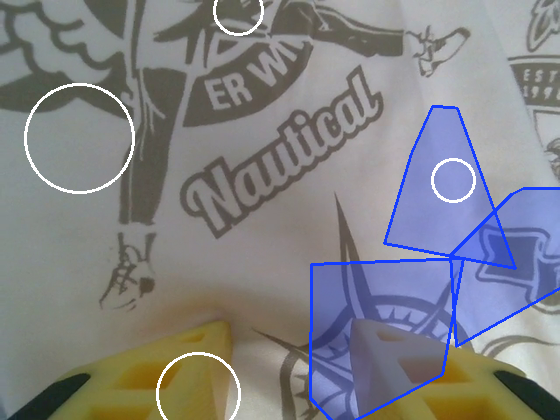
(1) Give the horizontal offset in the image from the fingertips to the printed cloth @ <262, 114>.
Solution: 8 mm to the left
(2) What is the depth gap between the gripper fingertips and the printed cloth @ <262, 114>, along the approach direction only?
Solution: 29 mm
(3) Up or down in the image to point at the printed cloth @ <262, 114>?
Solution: Up
